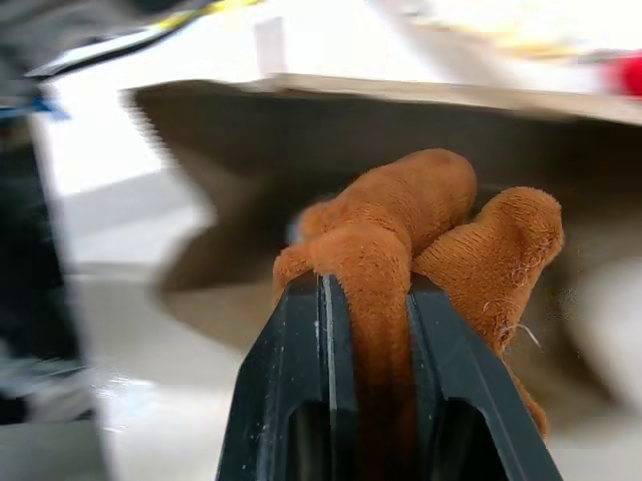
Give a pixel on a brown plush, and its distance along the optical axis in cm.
401,205, 10.1 cm
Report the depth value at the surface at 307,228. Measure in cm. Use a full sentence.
The photo places the surface at 307,228 at a depth of 12.0 cm.
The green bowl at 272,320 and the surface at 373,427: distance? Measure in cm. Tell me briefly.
The camera can't see the green bowl from here.
